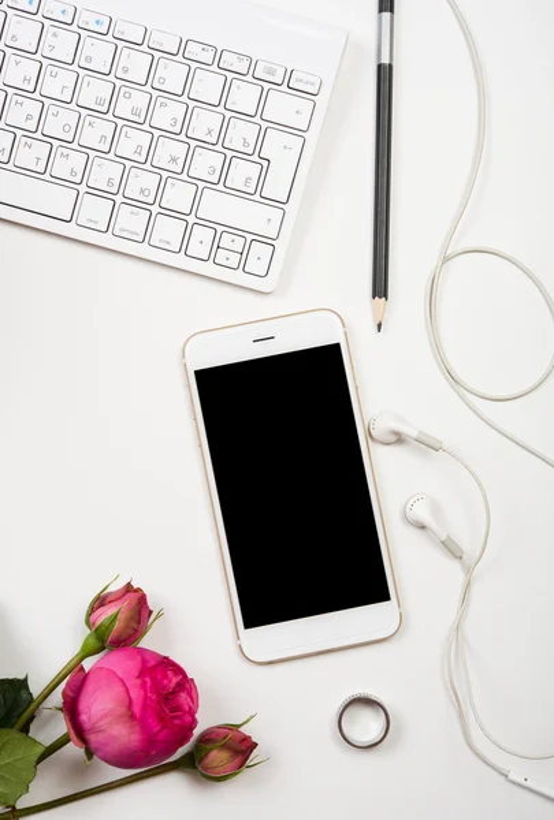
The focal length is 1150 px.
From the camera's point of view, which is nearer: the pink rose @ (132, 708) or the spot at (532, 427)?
pink rose @ (132, 708)
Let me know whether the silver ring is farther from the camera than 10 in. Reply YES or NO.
YES.
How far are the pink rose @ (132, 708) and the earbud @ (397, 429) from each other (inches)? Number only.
7.1
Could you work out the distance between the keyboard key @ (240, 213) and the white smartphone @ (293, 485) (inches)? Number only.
5.3
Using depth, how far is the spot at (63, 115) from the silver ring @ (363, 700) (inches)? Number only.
12.3
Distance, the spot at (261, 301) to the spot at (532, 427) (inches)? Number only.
5.8
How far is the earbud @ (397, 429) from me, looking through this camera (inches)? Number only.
21.6
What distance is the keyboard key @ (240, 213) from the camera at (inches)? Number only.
21.3
